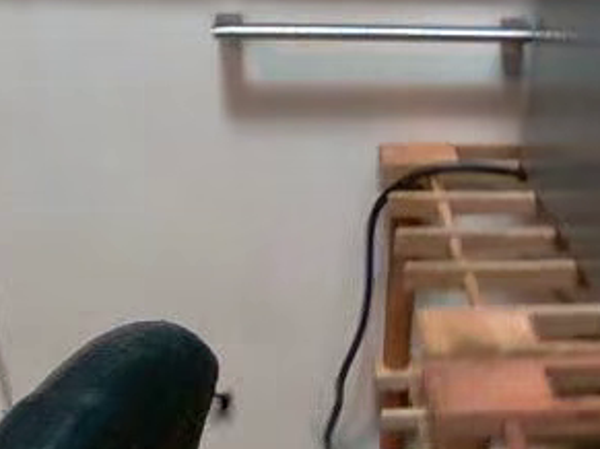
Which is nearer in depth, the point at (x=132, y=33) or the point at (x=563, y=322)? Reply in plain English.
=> That would be the point at (x=563, y=322).
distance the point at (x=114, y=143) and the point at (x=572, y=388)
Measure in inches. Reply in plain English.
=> The distance is about 12.8 inches.
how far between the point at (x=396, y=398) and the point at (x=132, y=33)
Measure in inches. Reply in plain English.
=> My estimate is 12.6 inches.
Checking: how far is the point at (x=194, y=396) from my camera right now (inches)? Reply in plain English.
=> The point at (x=194, y=396) sits about 3.9 inches away.
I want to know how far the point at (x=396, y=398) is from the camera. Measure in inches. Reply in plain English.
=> Roughly 24.8 inches from the viewpoint.
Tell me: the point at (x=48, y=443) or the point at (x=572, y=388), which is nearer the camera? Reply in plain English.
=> Looks like the point at (x=48, y=443).
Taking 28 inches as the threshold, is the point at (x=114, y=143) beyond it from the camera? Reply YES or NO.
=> NO
